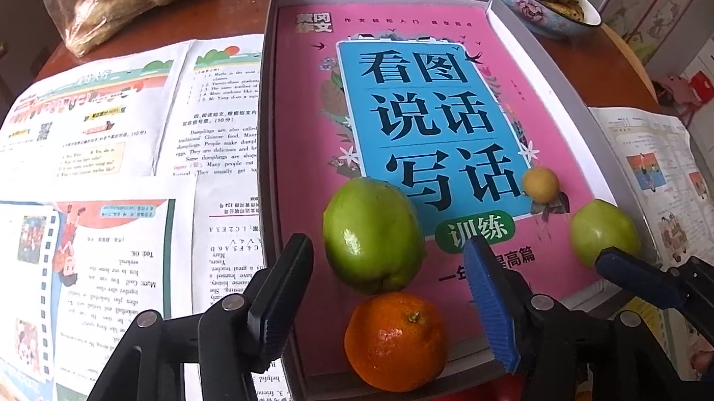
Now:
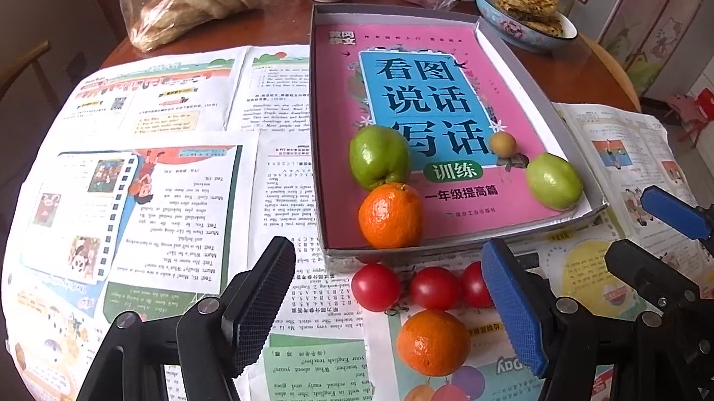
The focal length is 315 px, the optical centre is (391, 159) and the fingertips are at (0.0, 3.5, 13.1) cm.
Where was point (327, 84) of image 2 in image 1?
[291, 95]
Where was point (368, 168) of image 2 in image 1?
[358, 267]
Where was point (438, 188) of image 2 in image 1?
[456, 262]
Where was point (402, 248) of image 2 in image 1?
[413, 391]
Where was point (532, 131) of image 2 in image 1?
[570, 154]
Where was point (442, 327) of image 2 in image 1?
out of view
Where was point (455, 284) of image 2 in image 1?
out of view
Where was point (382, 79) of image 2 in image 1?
[369, 83]
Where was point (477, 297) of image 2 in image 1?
out of view
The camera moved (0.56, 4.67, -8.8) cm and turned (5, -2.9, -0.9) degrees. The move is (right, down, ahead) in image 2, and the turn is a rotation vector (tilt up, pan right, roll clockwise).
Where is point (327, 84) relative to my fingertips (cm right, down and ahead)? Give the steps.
In image 1: (291, 95)
Lens distortion: small
Without the rotation = (291, 95) rotated by (-5, 2.9, 0.9) degrees = (310, 123)
Disparity in y = 123 - 84 = 39 px
Pixels from centre = 123 - 159 = -36 px
Depth = (focal length * move down - pixels from centre * move ahead) / disparity = (315 * 4.67 - (-36) * (-8.8)) / 39 = (1471.05 - 316.8) / 39 = 1154.25 / 39 = 29.6 cm
Right of the camera: about -6.2 cm
Down from the camera: about -7.3 cm
Offset = (right, down, depth) - fingertips = (-6.2, -7.3, 29.6) - (0.0, 3.5, 13.1) = (-6.2, -10.8, 16.5) cm
Would the fingertips close on that exact spot? no
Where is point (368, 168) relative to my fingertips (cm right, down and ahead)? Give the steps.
In image 1: (358, 267)
Lens distortion: small
Without the rotation = (358, 267) rotated by (-5, 2.9, 0.9) degrees = (371, 298)
Disparity in y = 298 - 168 = 130 px
Pixels from centre = 298 - 159 = 139 px
Depth = (focal length * move down - pixels from centre * move ahead) / disparity = (315 * 4.67 - 139 * (-8.8)) / 130 = (1471.05 - (-1223.2)) / 130 = 2694.25 / 130 = 20.7 cm
Right of the camera = (x - centre x) * depth / focal length = (368 - 391) * 20.7 / 315 = -1.5 cm
Down from the camera = (y - centre y) * depth / focal length = (168 - 159) * 20.7 / 315 = 0.6 cm
Offset = (right, down, depth) - fingertips = (-1.5, 0.6, 20.7) - (0.0, 3.5, 13.1) = (-1.5, -2.9, 7.6) cm
Would the fingertips close on that exact spot? no
